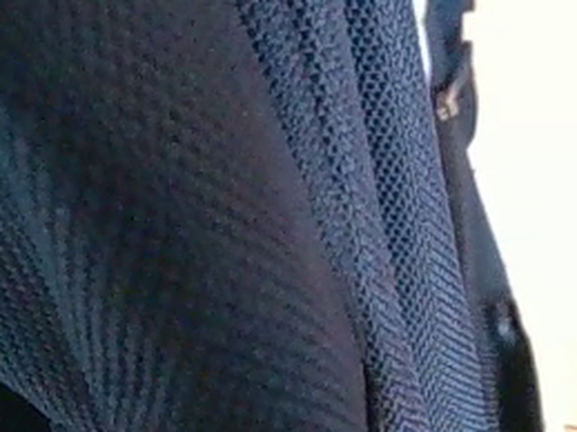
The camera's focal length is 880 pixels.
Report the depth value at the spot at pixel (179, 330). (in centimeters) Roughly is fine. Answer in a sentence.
The range from the camera to the spot at pixel (179, 330) is 6 cm.
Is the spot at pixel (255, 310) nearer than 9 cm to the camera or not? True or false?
true
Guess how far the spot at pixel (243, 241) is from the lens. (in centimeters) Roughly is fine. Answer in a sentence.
Looking through the camera, the spot at pixel (243, 241) is about 6 cm away.
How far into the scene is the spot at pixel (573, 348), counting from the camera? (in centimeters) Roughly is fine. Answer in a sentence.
From the viewpoint of this photo, the spot at pixel (573, 348) is 76 cm away.
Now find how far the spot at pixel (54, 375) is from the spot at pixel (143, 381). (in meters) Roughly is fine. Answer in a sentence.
Measured in 3D, the distance from the spot at pixel (143, 381) to the spot at pixel (54, 375) is 0.02 m.
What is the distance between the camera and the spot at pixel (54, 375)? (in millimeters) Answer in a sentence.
The distance from the camera to the spot at pixel (54, 375) is 82 mm.
